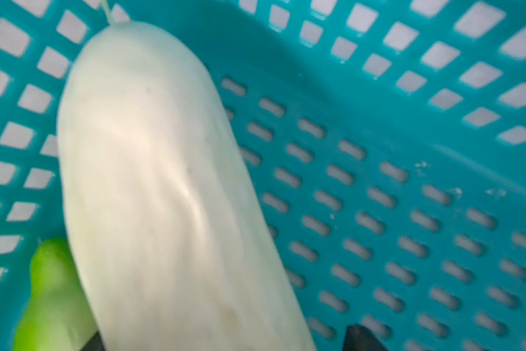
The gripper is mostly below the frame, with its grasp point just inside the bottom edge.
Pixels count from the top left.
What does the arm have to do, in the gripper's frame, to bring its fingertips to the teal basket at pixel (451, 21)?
Right 5.0 cm, up 7.6 cm, forward 1.8 cm

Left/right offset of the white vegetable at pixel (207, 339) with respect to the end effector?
Left 0.3 cm

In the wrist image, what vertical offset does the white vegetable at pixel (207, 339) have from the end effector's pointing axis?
Up 2.7 cm

